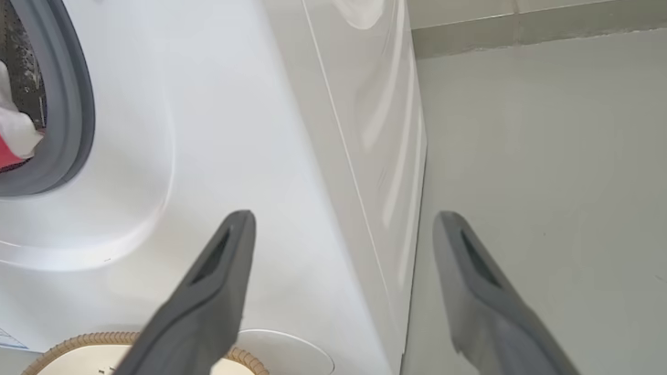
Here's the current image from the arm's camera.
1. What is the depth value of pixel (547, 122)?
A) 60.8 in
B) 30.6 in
B
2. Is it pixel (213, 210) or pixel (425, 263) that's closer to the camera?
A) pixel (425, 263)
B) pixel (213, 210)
B
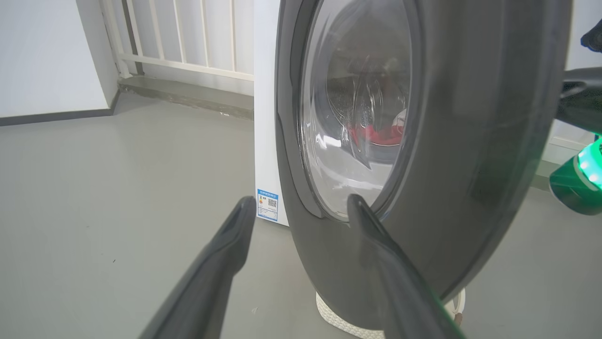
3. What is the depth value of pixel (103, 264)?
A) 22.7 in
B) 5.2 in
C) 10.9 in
A
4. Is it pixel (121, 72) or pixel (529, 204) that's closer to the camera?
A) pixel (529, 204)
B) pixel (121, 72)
A
